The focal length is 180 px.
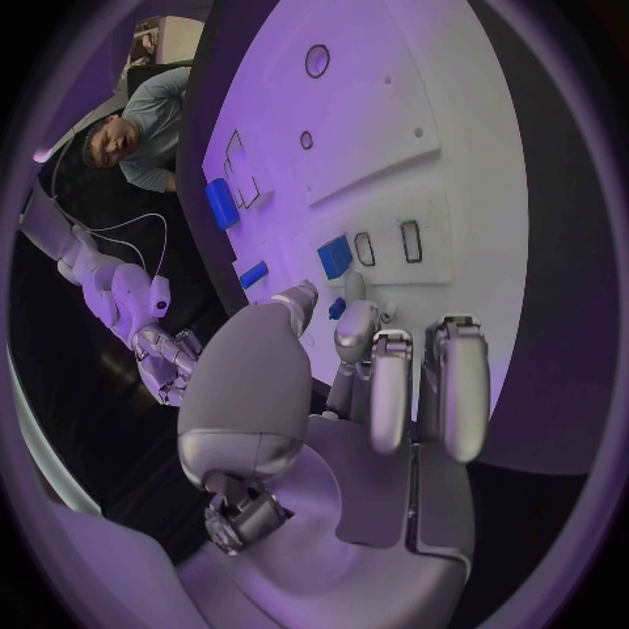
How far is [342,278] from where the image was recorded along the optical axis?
167mm

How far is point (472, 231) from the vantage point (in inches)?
3.21

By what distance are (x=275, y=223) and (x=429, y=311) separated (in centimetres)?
18.1

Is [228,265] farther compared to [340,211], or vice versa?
[228,265]

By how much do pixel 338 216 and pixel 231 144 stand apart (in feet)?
0.49

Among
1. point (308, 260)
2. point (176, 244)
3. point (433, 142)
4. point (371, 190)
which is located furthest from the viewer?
point (176, 244)

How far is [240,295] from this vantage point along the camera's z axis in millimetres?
423

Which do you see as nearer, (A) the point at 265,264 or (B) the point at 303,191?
(B) the point at 303,191

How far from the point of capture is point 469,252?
88mm

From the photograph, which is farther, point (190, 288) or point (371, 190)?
point (190, 288)

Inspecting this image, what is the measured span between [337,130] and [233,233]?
0.25 metres

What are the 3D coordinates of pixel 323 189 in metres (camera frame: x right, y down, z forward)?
(0.005, -0.082, 0.132)

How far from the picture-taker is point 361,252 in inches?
5.48

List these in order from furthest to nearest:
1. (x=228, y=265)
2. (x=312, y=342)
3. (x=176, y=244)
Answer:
(x=176, y=244) → (x=228, y=265) → (x=312, y=342)

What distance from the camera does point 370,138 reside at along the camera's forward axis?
0.297 feet

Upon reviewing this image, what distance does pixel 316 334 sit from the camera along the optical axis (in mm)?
262

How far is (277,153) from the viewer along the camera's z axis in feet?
0.49

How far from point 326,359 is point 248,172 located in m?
0.23

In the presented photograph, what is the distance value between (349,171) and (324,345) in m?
0.19

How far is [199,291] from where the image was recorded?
93.7 cm

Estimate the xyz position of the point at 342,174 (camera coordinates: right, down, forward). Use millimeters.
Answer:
(19, -82, 116)

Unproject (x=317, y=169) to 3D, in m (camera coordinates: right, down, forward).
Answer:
(0.001, -0.093, 0.126)

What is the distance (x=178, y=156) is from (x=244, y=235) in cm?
37.5
